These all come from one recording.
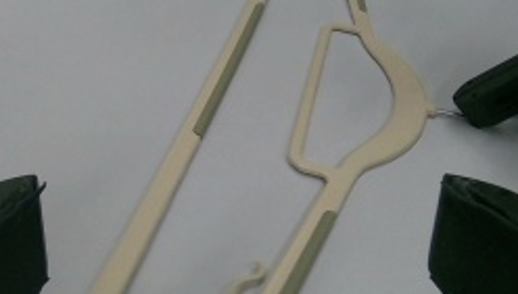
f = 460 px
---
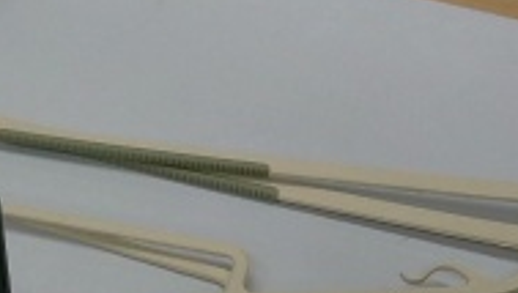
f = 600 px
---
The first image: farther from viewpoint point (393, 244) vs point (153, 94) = Point (153, 94).
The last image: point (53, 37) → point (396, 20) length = 23.1cm.
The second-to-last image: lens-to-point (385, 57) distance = 32.4cm.
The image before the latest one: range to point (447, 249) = 9.3cm.
